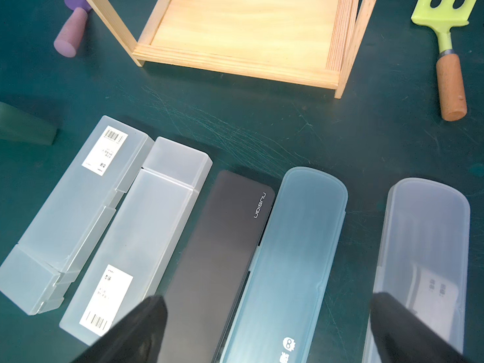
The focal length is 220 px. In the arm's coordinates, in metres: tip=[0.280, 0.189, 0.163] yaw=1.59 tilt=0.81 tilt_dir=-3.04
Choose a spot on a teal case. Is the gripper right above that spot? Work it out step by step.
Teal case: at (268, 342)
Spot straight below the gripper: (274, 289)
Offset right in the picture ≈ -0.006 m
Offset up in the picture ≈ -0.044 m
Picture right, in the arm's axes = (cos(yaw), sin(yaw)) = (cos(1.59), sin(1.59)) = (-0.019, 1.000)
Picture up, in the arm's axes = (-sin(yaw), cos(yaw)) = (-1.000, -0.019)
Move = offset right × picture right + offset up × picture up = -0.006 × (-0.019, 1.000) + (-0.044) × (-1.000, -0.019) = (0.044, -0.005) m
Target = tip + move = (0.280, 0.189) + (0.044, -0.005) = (0.324, 0.184) m
Length of the move = √(0.044² + (-0.005)²) = 0.044 m
Lined up (within 0.02 m)? 0.044 ≥ 0.02, so no
